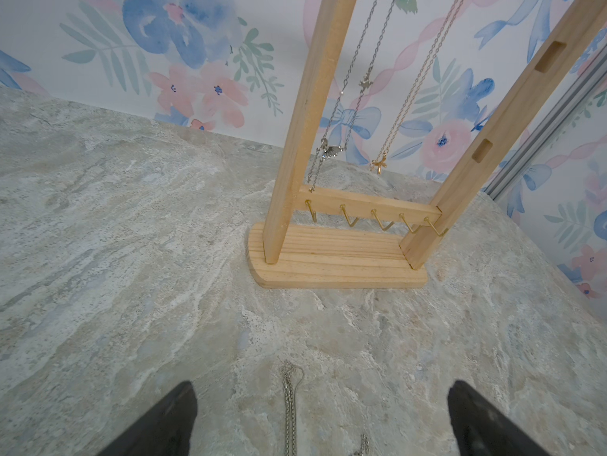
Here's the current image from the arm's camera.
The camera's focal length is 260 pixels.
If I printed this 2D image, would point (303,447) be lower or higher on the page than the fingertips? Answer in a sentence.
In the 2D image, point (303,447) appears lower than the fingertips.

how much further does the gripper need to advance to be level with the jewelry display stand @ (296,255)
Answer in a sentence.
Moving straight along its axis, the tool tip reaches the level of the jewelry display stand @ (296,255) after 0.211 m.

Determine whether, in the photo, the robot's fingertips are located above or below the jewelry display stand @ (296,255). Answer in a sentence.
The robot's fingertips appear below the jewelry display stand @ (296,255) in the photo.

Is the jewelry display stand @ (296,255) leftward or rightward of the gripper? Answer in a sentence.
To grasp the jewelry display stand @ (296,255), the jaws have to slide left.

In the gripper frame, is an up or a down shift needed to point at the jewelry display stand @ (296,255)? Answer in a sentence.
In the end effector's frame, pointing straight at the jewelry display stand @ (296,255) requires the gripper to move down.

